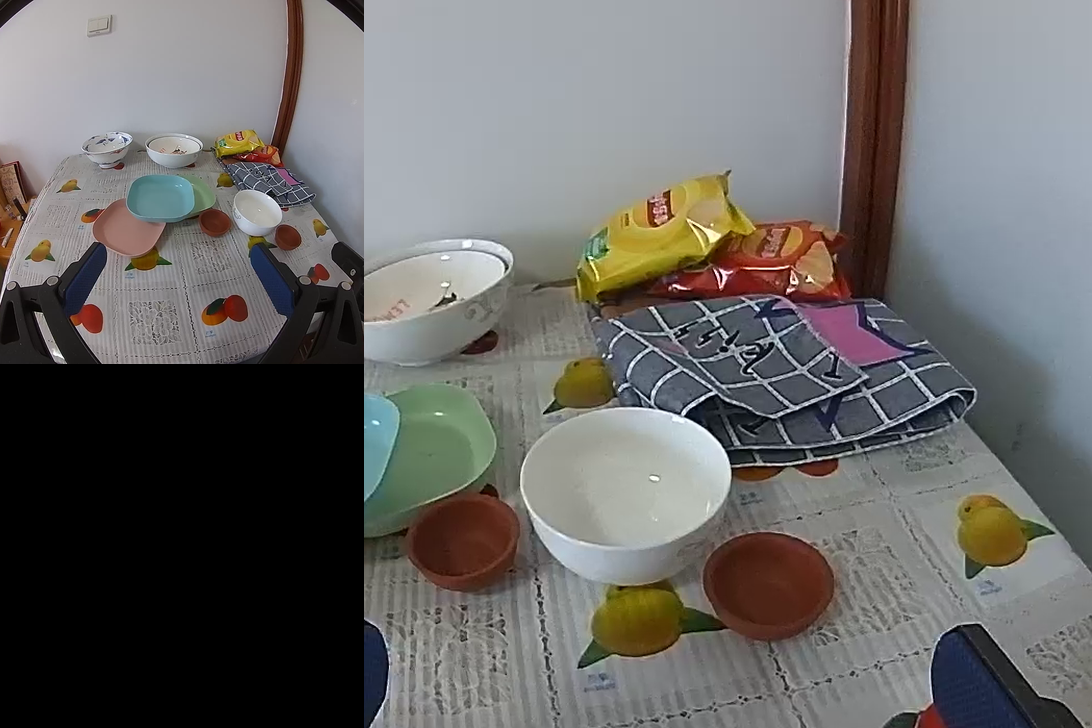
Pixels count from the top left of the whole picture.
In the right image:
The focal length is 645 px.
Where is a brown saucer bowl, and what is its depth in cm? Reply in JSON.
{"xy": [770, 585], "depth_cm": 35.8}
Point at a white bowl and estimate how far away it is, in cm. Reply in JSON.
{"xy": [626, 494], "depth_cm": 41.0}
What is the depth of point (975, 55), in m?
0.505
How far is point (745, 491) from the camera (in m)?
0.439
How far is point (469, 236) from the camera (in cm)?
68.6
